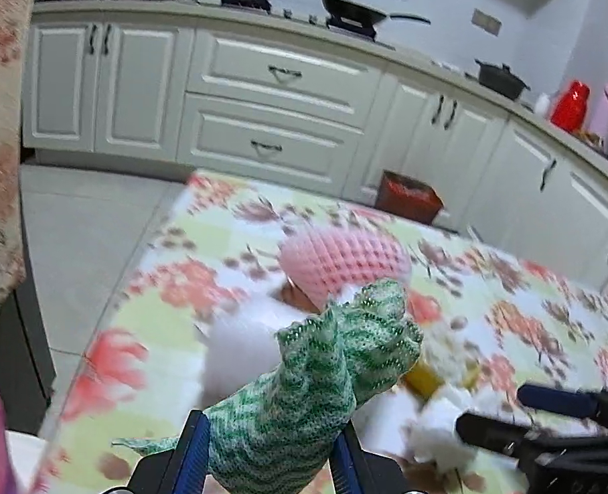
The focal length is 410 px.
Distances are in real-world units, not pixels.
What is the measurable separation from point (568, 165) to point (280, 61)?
1.104 meters

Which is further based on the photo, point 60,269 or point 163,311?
point 60,269

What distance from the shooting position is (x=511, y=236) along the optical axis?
1.471 meters

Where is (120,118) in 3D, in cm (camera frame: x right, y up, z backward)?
(-74.8, 57.1, -156.2)

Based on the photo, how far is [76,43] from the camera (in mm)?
1355

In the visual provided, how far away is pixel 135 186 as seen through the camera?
166.2cm

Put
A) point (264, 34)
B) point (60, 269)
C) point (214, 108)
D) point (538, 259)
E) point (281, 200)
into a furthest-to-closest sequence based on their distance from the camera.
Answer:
point (214, 108), point (264, 34), point (538, 259), point (60, 269), point (281, 200)

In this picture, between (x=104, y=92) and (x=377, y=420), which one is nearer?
(x=377, y=420)

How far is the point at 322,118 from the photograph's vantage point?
161.8cm

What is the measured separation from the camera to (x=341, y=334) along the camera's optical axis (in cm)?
10.5

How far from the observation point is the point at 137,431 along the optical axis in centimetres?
20.5

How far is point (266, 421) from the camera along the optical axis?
98 millimetres

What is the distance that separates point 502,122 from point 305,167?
0.896 m

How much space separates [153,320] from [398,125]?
5.095ft

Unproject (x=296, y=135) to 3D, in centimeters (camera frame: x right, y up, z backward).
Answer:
(-2.6, 45.9, -165.7)

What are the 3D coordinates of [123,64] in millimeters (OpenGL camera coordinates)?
(-692, 766, -1439)

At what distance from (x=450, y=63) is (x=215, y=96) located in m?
1.257

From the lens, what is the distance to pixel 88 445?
18.7 cm

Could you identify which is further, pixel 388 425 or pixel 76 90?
pixel 76 90

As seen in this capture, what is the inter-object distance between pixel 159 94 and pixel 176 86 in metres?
0.077

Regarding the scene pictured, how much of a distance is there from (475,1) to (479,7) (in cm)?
4.0

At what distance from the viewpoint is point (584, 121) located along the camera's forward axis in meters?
1.393

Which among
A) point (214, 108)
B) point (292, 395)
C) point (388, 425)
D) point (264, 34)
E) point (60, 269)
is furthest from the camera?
point (214, 108)
